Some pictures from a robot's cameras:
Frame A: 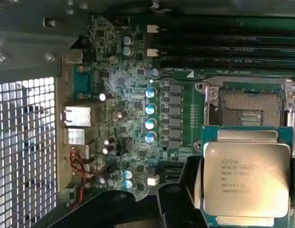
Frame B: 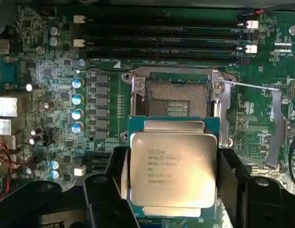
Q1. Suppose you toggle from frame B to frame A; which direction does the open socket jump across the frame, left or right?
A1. right

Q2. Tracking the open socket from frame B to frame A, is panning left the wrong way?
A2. yes

